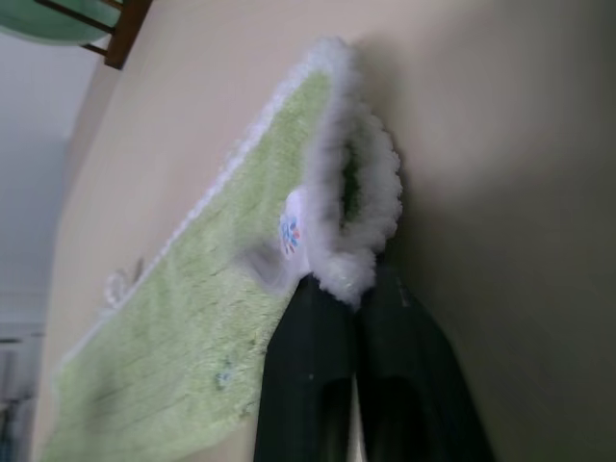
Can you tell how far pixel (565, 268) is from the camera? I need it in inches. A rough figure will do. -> 3 inches
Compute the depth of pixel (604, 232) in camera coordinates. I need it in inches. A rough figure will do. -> 3 inches
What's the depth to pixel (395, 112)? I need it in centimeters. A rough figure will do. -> 10 centimeters
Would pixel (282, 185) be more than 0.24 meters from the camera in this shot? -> Nope
